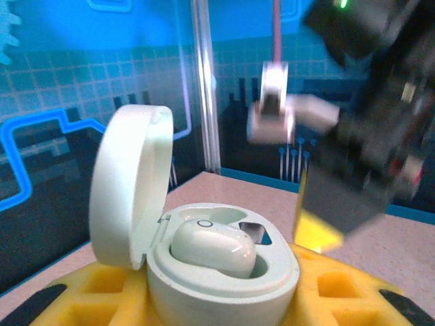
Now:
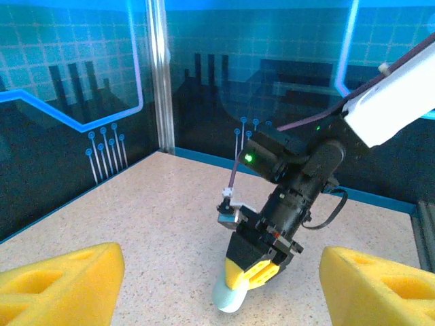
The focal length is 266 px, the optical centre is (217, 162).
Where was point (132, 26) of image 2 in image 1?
[182, 57]
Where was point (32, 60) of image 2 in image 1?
[101, 93]
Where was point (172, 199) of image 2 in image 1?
hidden
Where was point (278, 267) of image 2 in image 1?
hidden
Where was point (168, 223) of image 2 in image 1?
hidden
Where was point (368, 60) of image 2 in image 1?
hidden
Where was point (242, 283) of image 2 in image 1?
hidden
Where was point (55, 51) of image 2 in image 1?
[119, 84]
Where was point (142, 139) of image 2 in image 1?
[190, 160]
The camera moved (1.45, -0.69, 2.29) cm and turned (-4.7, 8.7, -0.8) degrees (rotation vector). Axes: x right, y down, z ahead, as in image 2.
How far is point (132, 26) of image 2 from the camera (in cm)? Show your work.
In image 1: (182, 57)
Lens distortion: small
Corrected for the turn = (182, 57) rotated by (4.7, -8.7, 0.8) degrees = (139, 26)
Parallax in x = 139 - 132 = 7 px, too small to triangulate
Estimated depth ≈ 69.0 cm
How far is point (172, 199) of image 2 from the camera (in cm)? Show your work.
In image 1: hidden, so can't triangulate
Estimated depth ≈ 62.8 cm
